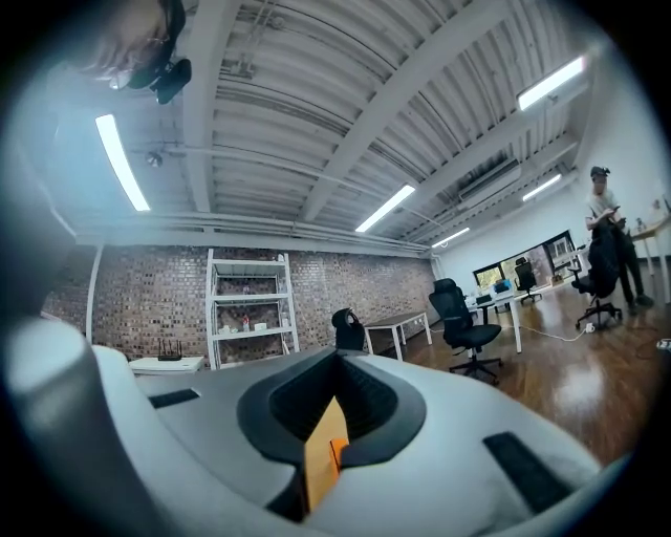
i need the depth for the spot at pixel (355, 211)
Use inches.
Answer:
118.1 in from the camera.
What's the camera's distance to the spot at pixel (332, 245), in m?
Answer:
Its depth is about 3.285 m.
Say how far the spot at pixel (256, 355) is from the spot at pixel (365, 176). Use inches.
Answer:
My estimate is 119.8 in.
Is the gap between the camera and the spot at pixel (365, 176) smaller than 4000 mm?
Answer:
Yep.
